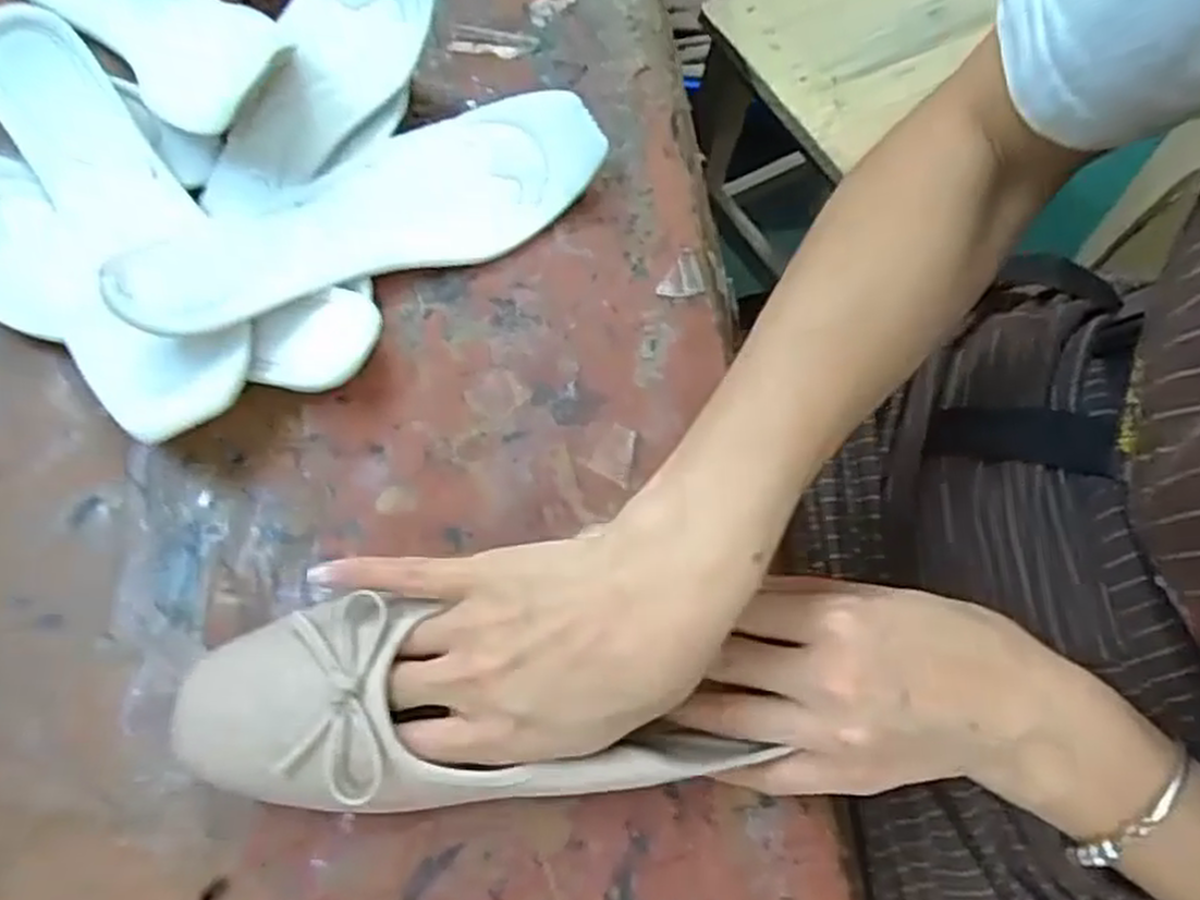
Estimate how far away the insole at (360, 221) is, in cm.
39.7
